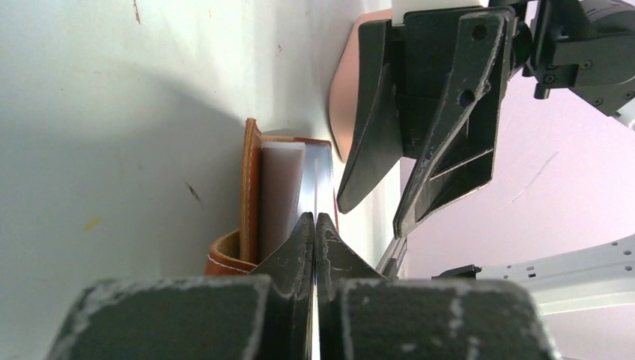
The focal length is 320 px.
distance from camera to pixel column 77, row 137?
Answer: Approximately 0.093 m.
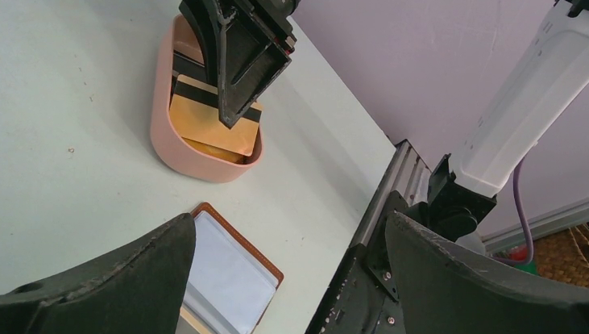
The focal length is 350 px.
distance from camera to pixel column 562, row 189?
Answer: Approximately 0.672 m.
